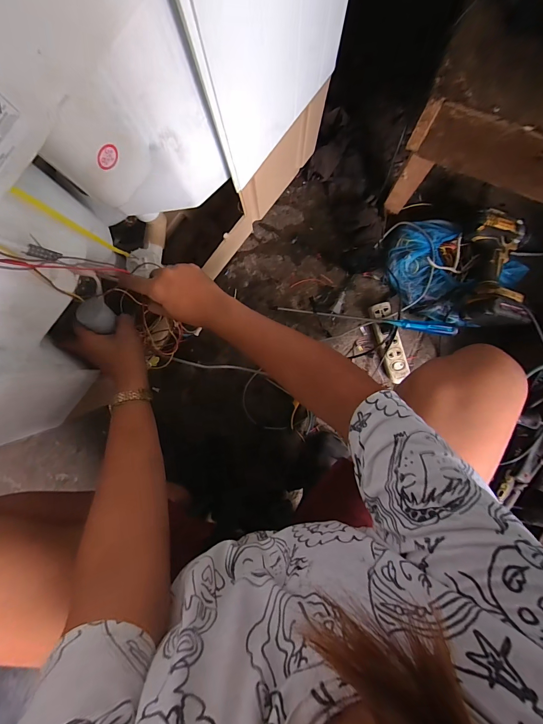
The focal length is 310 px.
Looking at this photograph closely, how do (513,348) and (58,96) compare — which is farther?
(513,348)

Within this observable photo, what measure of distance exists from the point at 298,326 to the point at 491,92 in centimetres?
47.0

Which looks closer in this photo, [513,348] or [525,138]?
[525,138]

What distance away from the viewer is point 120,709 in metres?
0.189

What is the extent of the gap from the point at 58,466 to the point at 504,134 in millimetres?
1031

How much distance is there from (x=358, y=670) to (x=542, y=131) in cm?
55.9

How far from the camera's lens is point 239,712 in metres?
0.185

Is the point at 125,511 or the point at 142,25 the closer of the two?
the point at 142,25

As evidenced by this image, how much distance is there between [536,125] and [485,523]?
18.08 inches

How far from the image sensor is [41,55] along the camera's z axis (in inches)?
6.40

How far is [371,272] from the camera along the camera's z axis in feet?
2.330

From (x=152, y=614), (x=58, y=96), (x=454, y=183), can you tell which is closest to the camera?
(x=58, y=96)

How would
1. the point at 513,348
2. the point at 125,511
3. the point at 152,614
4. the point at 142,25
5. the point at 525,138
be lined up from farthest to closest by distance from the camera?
the point at 513,348 → the point at 525,138 → the point at 125,511 → the point at 152,614 → the point at 142,25

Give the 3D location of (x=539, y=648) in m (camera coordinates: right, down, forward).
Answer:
(0.140, 0.149, 0.164)

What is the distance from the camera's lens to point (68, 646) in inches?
8.77

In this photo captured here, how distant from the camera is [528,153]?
15.97 inches

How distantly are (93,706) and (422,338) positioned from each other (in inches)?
28.83

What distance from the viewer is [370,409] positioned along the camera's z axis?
0.320m

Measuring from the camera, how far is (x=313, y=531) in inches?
12.63

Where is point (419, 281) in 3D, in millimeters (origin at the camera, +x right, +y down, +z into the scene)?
(314, -171, 671)

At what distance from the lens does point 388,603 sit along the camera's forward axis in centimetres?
21.6

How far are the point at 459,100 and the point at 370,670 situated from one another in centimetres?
55.4

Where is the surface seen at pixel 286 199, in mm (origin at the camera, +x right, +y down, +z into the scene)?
(33, -371, 719)
